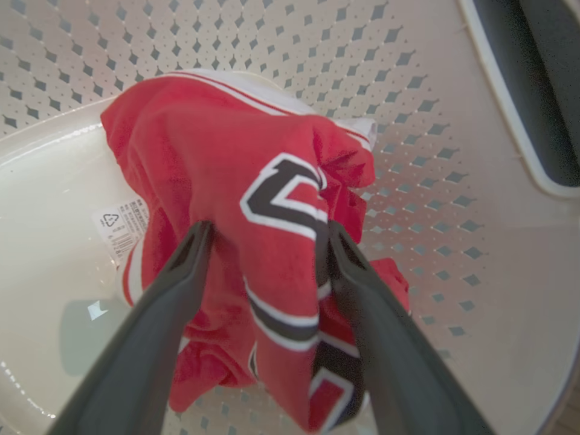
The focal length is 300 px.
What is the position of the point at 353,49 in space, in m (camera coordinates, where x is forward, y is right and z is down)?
(0.140, 0.030, -0.081)

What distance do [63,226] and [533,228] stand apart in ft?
0.773

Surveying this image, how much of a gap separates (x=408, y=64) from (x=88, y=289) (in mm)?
211

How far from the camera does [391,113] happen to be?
0.473 feet

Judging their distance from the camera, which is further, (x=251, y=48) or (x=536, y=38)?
(x=536, y=38)

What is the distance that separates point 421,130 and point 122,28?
148 millimetres

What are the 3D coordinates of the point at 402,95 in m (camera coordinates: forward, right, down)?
(0.135, 0.051, -0.056)

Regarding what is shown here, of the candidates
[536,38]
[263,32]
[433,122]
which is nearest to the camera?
[433,122]

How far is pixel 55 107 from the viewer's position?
0.152 m

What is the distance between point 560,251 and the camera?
107 mm

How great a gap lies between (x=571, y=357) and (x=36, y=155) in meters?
0.268

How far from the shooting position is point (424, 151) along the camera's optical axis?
13.9 centimetres

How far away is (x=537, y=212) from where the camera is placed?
110mm

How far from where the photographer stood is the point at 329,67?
15.6cm

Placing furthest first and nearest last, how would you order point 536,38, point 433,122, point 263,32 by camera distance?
point 536,38, point 263,32, point 433,122

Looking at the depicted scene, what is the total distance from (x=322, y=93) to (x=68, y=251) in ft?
0.586

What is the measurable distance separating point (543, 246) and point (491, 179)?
0.031m

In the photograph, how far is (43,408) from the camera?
0.161 meters

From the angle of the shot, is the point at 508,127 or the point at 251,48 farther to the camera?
the point at 251,48

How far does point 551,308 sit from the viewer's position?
11.0 centimetres

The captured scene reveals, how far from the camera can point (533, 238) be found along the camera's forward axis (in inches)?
4.48

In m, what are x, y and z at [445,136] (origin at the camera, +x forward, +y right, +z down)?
(0.128, 0.067, -0.035)
